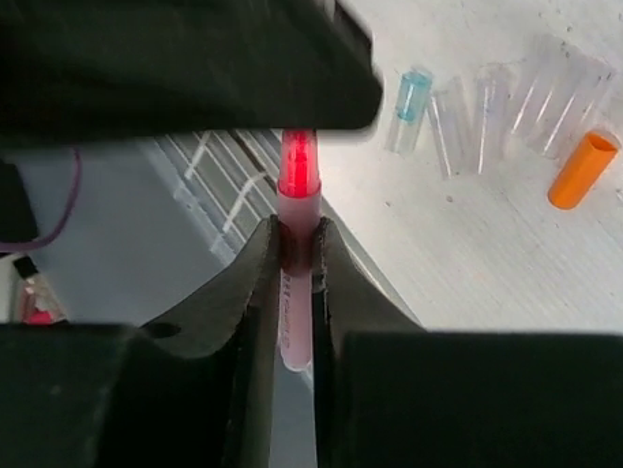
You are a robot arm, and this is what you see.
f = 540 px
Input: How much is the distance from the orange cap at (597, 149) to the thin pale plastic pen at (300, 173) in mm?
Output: 125 millimeters
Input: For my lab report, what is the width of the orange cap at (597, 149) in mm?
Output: 12 millimeters
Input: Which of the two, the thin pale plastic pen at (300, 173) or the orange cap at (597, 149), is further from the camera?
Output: the orange cap
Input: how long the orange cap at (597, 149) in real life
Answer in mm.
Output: 34 millimeters
